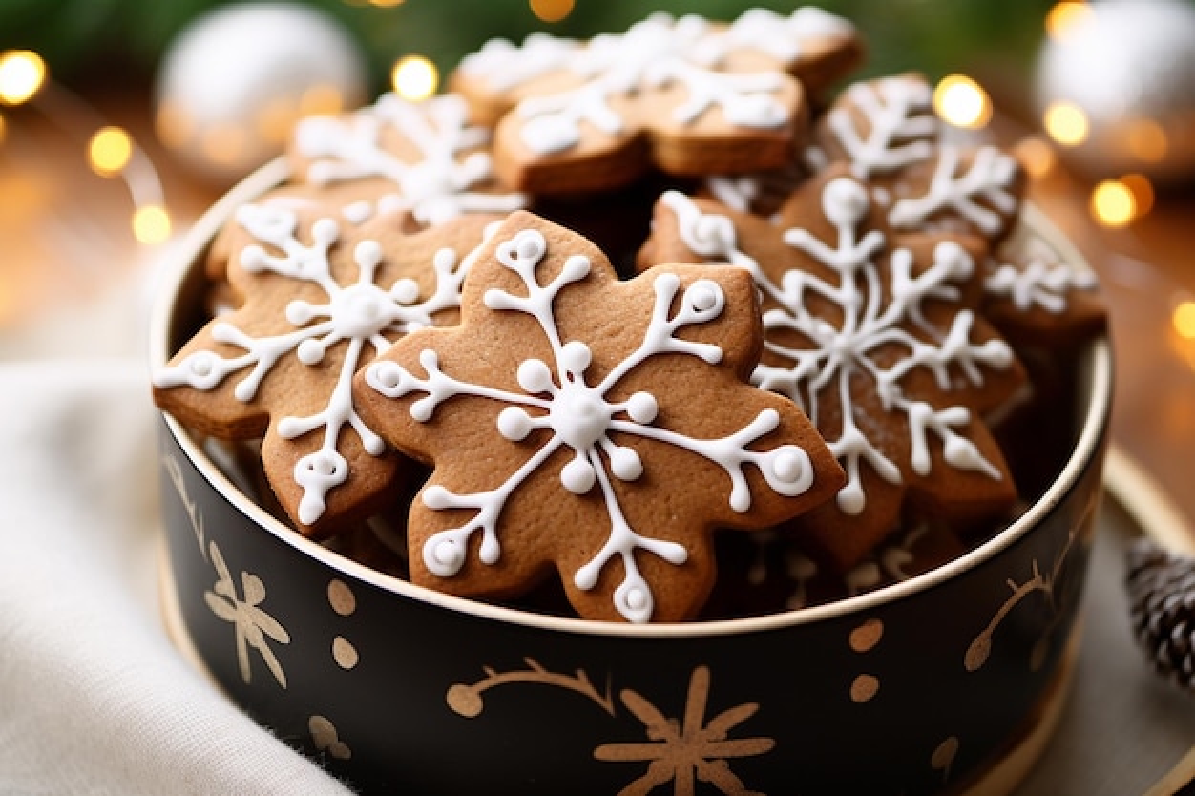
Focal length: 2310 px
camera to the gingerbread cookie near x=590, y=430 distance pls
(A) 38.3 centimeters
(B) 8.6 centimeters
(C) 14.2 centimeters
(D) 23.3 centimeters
(A)
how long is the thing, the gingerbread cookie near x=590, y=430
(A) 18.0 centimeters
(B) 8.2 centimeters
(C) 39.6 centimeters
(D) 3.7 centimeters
(B)
